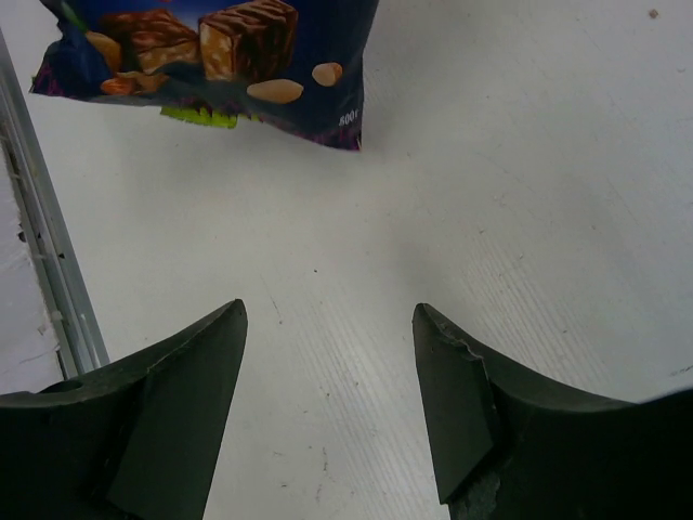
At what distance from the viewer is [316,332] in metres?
0.310

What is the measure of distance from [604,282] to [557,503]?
24.5cm

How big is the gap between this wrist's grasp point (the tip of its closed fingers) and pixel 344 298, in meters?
0.158

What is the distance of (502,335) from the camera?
0.275 m

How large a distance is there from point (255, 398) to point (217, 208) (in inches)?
6.07

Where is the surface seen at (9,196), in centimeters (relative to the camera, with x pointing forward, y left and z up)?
(41.3, 33.3, 6.9)

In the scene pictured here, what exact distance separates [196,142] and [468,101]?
225 mm

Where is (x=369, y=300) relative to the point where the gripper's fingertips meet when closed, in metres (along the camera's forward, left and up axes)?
(0.153, -0.023, -0.008)

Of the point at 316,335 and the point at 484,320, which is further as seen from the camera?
the point at 316,335

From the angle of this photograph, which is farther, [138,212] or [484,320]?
[138,212]

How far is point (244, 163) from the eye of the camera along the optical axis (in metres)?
0.347

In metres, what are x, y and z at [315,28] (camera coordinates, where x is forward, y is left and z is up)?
(0.175, 0.013, 0.099)

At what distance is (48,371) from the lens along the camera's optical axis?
0.370 metres

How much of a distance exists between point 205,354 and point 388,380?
202 millimetres

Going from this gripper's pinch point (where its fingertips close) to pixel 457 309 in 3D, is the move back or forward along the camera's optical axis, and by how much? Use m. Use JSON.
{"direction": "forward", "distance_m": 0.136}

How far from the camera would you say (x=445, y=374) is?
0.351ft

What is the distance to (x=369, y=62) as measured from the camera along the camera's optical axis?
1.076ft

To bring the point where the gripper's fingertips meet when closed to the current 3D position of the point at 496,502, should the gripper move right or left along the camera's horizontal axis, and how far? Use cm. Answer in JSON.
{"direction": "right", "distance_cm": 3.3}

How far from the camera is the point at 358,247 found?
0.310 meters

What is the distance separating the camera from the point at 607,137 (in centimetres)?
27.4

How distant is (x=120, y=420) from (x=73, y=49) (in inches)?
7.31

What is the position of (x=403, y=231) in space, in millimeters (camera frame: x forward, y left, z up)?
(303, -40, 25)

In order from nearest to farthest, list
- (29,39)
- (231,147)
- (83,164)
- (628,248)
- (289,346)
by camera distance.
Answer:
(628,248) → (289,346) → (231,147) → (83,164) → (29,39)

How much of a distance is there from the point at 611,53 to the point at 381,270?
21.1 cm

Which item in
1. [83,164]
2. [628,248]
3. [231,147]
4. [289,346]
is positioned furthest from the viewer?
[83,164]

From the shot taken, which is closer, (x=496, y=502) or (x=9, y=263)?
(x=496, y=502)

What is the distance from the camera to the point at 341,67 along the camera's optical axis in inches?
7.72
